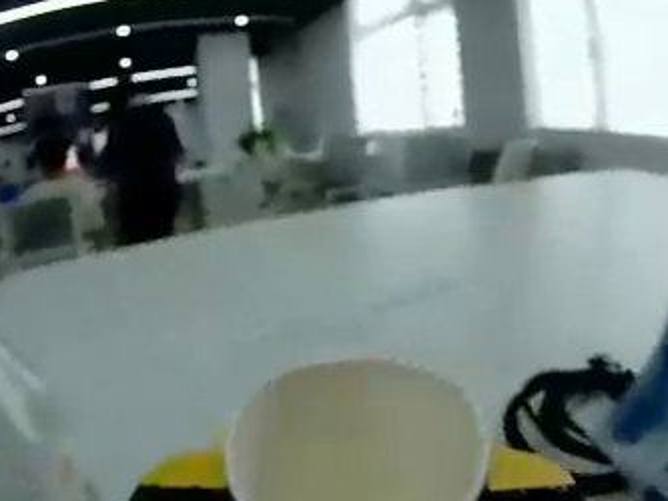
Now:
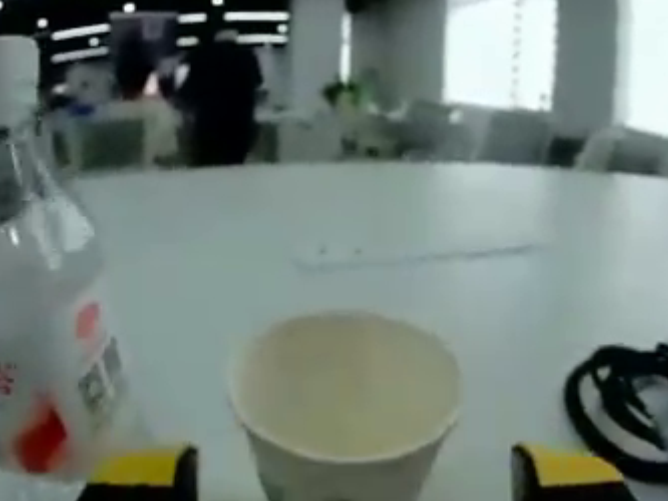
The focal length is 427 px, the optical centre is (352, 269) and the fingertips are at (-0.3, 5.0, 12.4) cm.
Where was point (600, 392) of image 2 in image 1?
[536, 423]
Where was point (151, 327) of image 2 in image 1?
[112, 428]
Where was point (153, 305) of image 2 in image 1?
[110, 405]
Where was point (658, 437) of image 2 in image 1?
[600, 454]
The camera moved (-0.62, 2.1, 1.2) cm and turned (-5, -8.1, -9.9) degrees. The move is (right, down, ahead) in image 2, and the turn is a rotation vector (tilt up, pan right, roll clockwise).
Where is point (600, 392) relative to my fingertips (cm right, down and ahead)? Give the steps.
Same point in image 1: (536, 423)
Lens distortion: too large to triangulate
Depth by eye ≈ 20.5 cm
Right of the camera ≈ 14.0 cm
Down from the camera ≈ 7.0 cm
Offset = (right, down, depth) - fingertips = (14.0, 7.0, 20.5) - (-0.3, 5.0, 12.4) = (14.3, 2.0, 8.1) cm
Would closing now pinch that exact spot? no
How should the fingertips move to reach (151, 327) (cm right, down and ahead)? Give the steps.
Same point in image 1: (112, 428)
Lens distortion: too large to triangulate
Depth by eye ≈ 28.4 cm
Right of the camera ≈ -14.6 cm
Down from the camera ≈ 4.3 cm
Offset = (right, down, depth) - fingertips = (-14.6, 4.3, 28.4) - (-0.3, 5.0, 12.4) = (-14.3, -0.7, 16.0) cm
Would closing now pinch that exact spot? no
